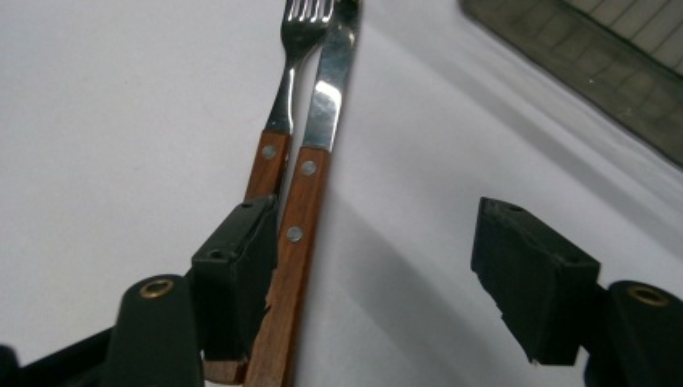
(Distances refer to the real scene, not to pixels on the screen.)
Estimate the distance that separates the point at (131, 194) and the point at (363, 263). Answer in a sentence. It comes to 107mm.
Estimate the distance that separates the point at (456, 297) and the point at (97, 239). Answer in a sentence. It comes to 151mm.
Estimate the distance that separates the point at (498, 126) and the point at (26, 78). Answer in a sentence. It comes to 233mm.
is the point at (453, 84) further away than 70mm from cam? yes
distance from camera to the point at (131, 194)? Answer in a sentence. I'd estimate 155mm.
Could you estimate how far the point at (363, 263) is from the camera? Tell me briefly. Looks like 137mm.
